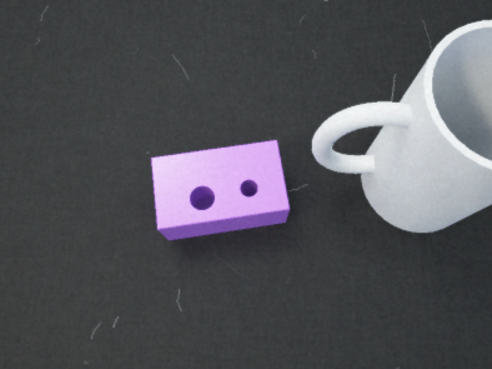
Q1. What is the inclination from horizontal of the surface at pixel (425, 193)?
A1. 90°

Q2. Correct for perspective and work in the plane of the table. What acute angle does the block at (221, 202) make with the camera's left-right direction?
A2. 8°

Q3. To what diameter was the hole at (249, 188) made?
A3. 0.9 centimeters

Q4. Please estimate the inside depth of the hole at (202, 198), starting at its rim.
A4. 2.2 centimeters

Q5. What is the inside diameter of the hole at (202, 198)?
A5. 1.3 centimeters

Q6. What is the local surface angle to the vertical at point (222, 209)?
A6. 90°

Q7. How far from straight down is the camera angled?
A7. 17°

